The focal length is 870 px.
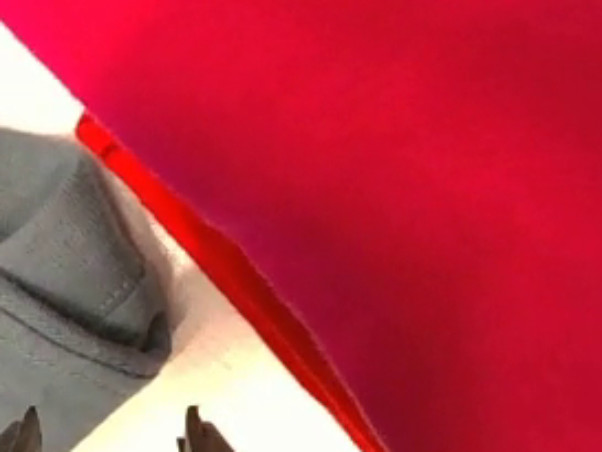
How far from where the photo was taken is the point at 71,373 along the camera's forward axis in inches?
6.84

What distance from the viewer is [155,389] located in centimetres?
18.2

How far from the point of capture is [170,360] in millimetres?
180

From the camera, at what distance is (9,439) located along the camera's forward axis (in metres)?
0.128
